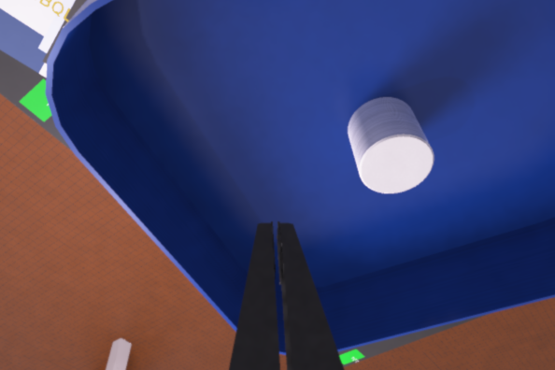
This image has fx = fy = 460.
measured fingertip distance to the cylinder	0.130 m.
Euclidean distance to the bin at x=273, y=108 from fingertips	0.154 m.
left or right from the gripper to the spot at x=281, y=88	Right.
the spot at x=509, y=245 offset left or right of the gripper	Right by 0.195 m.
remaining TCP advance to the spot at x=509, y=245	0.136 m.
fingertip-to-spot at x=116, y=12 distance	0.173 m.
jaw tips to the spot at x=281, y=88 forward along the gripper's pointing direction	0.149 m.
